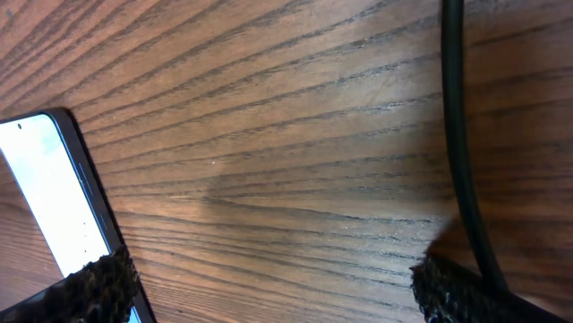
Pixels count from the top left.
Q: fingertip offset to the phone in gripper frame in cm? 13.3 centimeters to the left, 1.2 centimeters up, 7.3 centimeters forward.
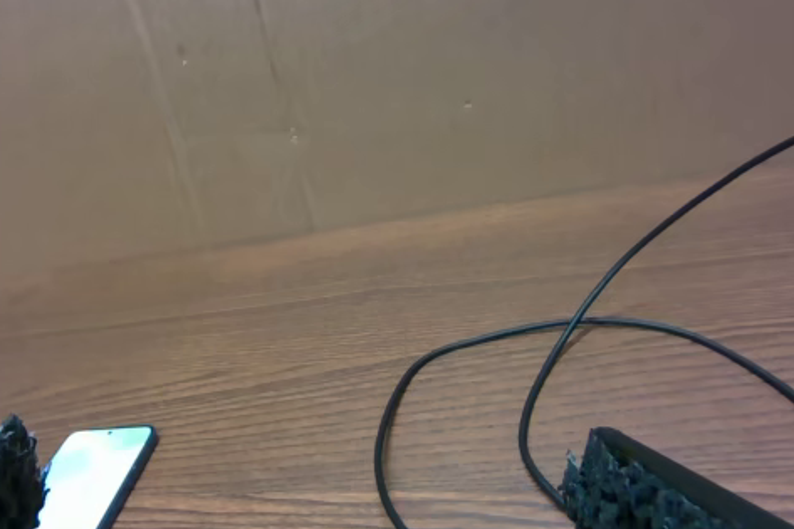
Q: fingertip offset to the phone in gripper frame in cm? 15.1 centimeters to the left, 21.3 centimeters down, 20.9 centimeters forward.
